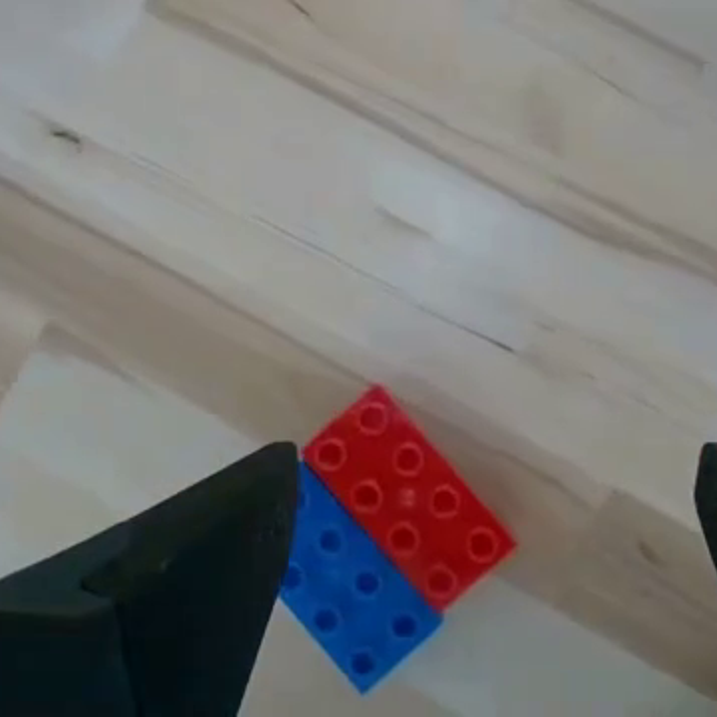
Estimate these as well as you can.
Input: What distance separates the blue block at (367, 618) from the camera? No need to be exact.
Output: I'd say 19 cm.
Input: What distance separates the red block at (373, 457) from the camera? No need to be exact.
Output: I'd say 19 cm.
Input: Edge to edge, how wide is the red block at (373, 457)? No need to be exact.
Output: Looks like 3 cm.
